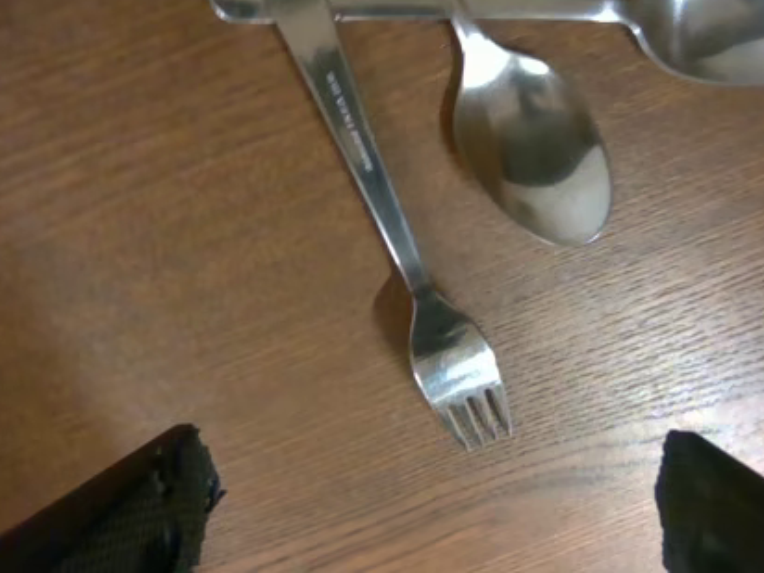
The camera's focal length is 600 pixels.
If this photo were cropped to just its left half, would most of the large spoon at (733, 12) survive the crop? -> no
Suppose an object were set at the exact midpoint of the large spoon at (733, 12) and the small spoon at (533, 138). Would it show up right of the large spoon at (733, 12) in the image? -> no
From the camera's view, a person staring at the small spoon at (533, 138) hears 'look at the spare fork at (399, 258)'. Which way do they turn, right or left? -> left
